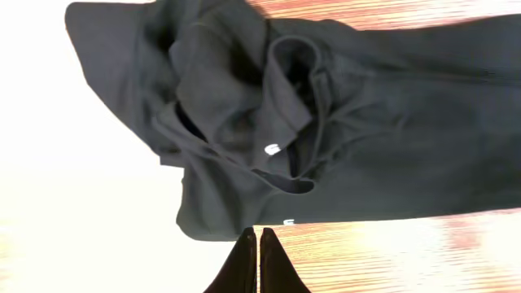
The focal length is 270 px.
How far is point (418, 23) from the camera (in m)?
0.23
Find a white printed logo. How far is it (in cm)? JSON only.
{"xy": [272, 149], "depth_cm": 16.4}
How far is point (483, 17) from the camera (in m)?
0.23
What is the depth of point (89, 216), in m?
0.28
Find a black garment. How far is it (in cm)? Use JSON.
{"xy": [418, 163], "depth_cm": 26.9}
